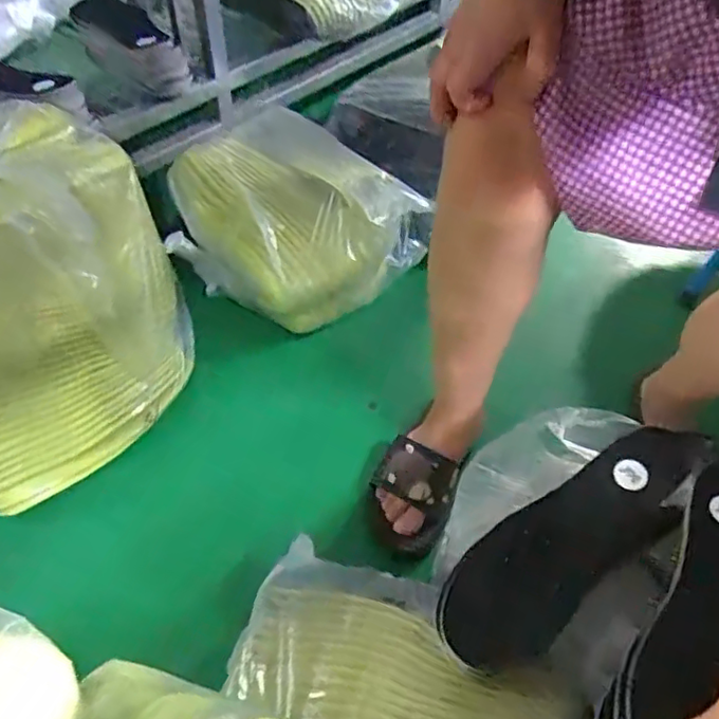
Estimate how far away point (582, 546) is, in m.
0.538
